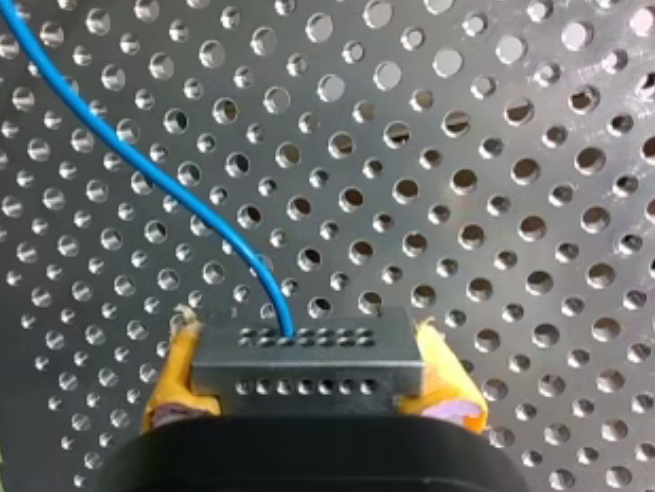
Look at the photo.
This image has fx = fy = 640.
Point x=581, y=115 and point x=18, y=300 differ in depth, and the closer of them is point x=581, y=115.
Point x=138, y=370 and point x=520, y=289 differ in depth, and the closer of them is point x=520, y=289.
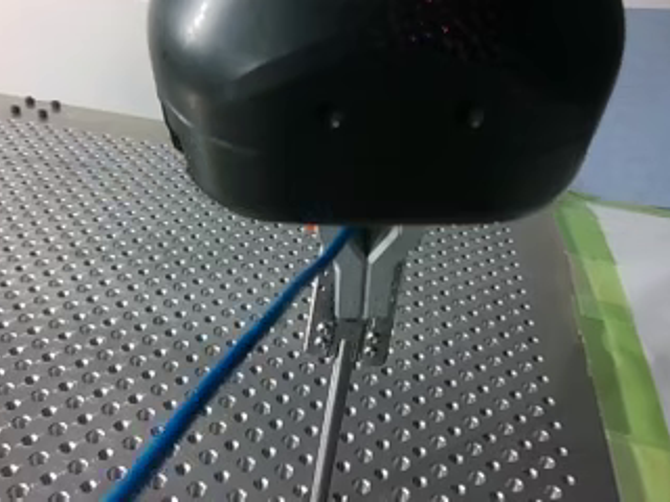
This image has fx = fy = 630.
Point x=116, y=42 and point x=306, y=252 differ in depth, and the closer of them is point x=306, y=252.
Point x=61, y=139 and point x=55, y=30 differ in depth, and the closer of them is point x=61, y=139.
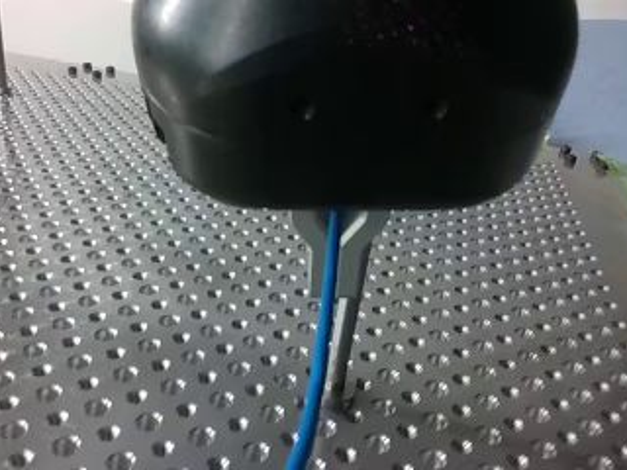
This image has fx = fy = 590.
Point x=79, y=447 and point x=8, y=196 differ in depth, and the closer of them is point x=79, y=447.
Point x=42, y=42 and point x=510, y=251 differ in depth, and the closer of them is point x=510, y=251.
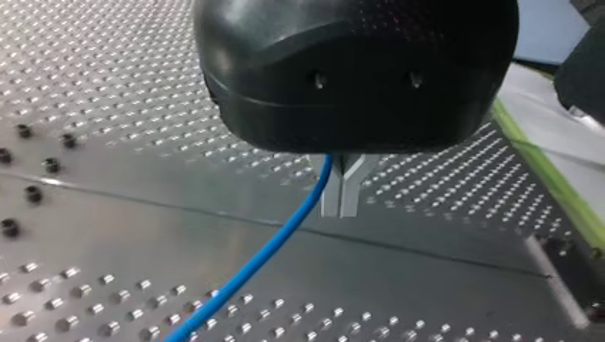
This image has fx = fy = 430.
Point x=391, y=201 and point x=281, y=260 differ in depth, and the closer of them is point x=281, y=260.
